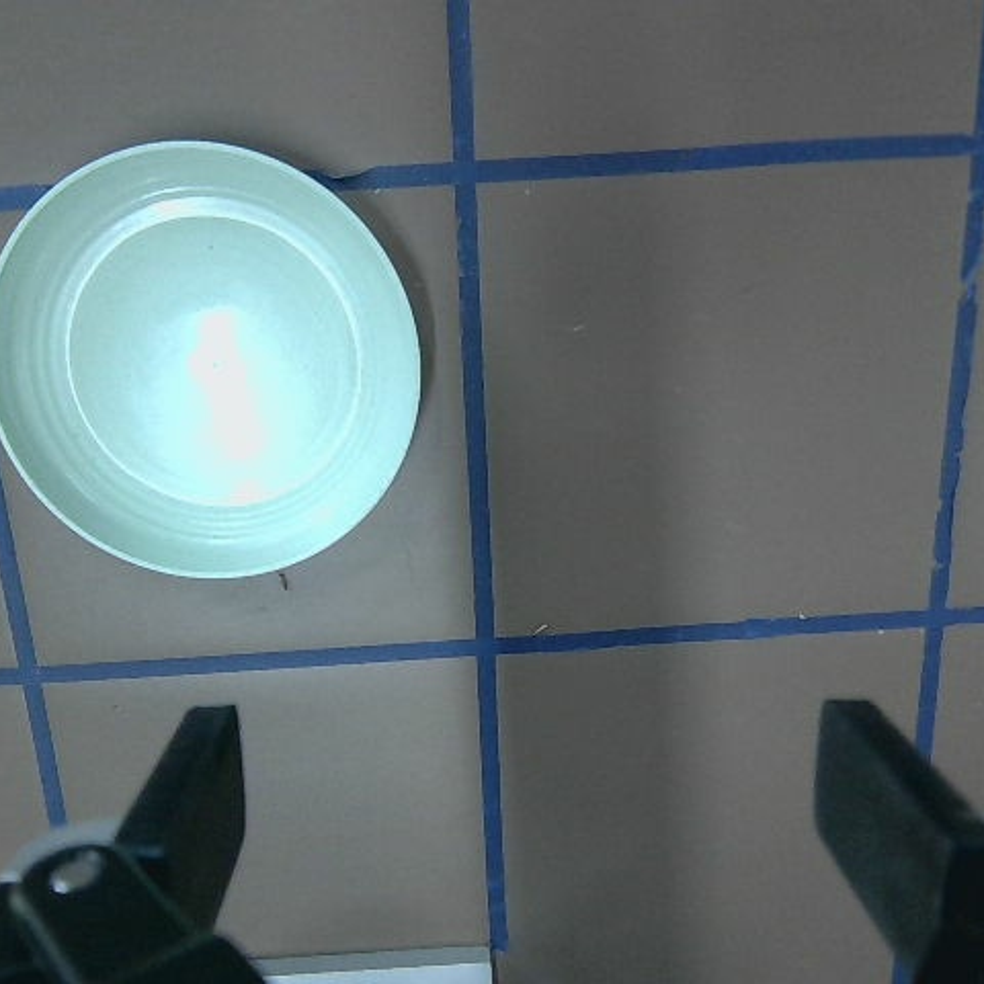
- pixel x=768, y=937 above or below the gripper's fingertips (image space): below
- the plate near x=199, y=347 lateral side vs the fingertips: left
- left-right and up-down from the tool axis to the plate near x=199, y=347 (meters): 0.140 left, then 0.043 up
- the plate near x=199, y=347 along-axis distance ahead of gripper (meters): 0.301
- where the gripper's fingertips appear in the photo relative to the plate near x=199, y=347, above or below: below
